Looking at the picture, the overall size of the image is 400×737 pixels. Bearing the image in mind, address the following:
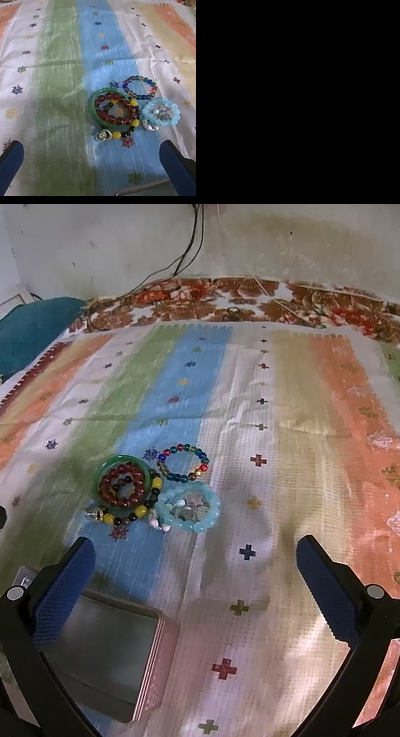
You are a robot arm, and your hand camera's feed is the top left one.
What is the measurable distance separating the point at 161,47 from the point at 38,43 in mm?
318

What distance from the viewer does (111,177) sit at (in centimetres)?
21.7

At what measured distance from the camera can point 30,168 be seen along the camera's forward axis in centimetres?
20.6

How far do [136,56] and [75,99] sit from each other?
180mm

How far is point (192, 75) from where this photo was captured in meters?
0.350

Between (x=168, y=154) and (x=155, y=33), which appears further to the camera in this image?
(x=155, y=33)

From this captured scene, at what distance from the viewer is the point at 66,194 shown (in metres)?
0.192

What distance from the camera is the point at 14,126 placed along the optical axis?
244 millimetres

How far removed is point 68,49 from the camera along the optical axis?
37.4cm

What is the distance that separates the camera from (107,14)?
48.9 centimetres

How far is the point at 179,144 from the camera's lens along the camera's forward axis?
0.252 metres

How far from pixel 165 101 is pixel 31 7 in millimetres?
540

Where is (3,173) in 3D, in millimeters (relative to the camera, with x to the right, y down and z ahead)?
(-53, 44, 77)

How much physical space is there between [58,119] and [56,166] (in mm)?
79

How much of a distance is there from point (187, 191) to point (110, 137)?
189 mm

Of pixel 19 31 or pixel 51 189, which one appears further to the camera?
pixel 19 31

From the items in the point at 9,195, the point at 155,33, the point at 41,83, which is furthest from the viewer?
the point at 155,33

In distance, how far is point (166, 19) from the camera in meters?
0.526

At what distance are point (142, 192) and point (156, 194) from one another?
0.92 inches

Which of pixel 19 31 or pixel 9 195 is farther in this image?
pixel 19 31

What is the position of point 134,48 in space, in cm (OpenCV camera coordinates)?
(9.0, -12.2, 39.1)

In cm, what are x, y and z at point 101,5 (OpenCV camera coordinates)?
(1.4, -33.2, 53.2)

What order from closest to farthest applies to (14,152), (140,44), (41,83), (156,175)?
(14,152)
(156,175)
(41,83)
(140,44)
